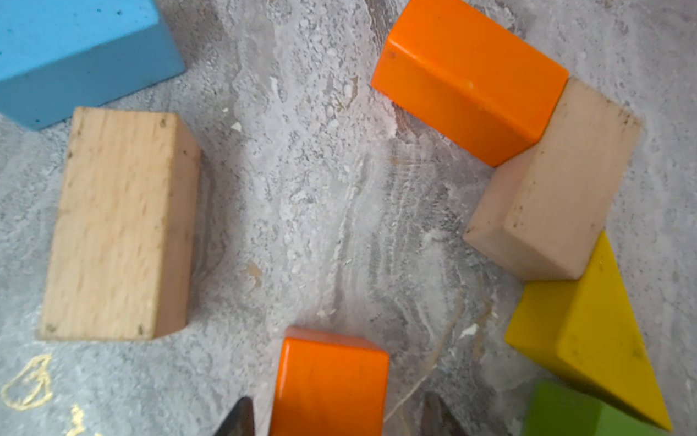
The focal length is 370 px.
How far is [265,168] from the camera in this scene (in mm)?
136

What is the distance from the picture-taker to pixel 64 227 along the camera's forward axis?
0.097 m

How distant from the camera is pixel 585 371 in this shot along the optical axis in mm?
110

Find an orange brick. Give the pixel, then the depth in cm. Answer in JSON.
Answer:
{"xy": [327, 430], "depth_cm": 8.6}

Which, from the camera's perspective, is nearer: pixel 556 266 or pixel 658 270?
pixel 556 266

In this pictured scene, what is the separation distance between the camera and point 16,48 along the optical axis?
0.103m

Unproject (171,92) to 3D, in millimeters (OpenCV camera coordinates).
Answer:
(-66, -44, 136)

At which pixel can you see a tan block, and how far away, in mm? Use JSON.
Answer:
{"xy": [121, 224], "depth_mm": 99}

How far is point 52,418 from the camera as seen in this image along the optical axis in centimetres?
11.4

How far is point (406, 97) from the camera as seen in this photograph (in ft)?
0.456

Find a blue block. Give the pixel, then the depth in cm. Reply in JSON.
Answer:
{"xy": [59, 37], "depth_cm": 10.5}

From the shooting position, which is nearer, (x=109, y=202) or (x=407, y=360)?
(x=109, y=202)

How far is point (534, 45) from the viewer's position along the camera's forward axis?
16.2 centimetres

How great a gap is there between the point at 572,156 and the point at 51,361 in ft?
0.584

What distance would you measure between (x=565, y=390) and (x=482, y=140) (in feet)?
0.272

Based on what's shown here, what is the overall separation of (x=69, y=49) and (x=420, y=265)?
0.129 m

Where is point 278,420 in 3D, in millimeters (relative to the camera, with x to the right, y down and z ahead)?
(-16, 42, 84)

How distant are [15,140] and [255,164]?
0.083 metres

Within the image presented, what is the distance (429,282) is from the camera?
0.137 meters

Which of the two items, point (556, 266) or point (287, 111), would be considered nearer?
point (556, 266)
